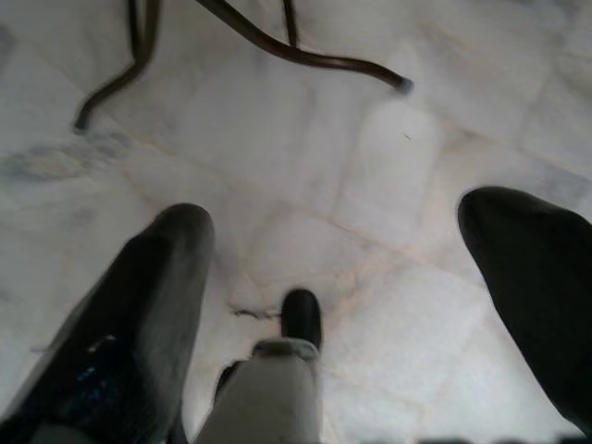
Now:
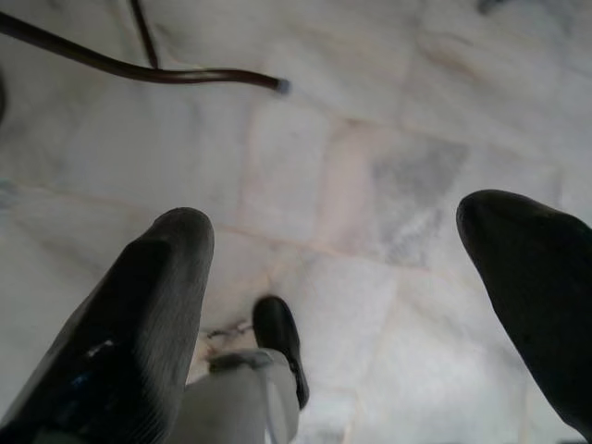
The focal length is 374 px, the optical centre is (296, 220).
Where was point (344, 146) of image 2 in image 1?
[457, 158]
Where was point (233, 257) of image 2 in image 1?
[325, 247]
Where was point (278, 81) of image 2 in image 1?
[403, 80]
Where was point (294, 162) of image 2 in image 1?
[403, 165]
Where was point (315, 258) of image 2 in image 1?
[407, 265]
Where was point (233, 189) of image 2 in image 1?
[337, 180]
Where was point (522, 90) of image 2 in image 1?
out of view
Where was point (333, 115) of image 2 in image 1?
[451, 124]
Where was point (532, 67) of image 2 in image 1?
out of view
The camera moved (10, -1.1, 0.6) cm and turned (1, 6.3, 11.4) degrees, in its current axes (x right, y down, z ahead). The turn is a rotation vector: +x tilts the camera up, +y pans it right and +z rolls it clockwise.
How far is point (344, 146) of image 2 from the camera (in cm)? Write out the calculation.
Same point in image 1: (457, 158)
Lens distortion: small
Corrected for the turn = (457, 158) rotated by (-1, -6.3, -11.4) degrees = (396, 142)
Disparity in x = 396 - 344 = 52 px
Pixels from centre = 396 - 296 = 100 px
Depth = (focal length * move right - pixels from centre * move ahead) / disparity = (374 * 10 - 100 * 0.6) / 52 = (3740 - 60) / 52 = 3680 / 52 = 70.8 cm
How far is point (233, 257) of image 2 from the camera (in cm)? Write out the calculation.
Same point in image 1: (325, 247)
Lens distortion: small
Corrected for the turn = (325, 247) rotated by (-1, -6.3, -11.4) degrees = (289, 251)
Disparity in x = 289 - 233 = 56 px
Pixels from centre = 289 - 296 = -7 px
Depth = (focal length * move right - pixels from centre * move ahead) / disparity = (374 * 10 - (-7) * 0.6) / 56 = (3740 - (-4.2)) / 56 = 3744.2 / 56 = 66.9 cm
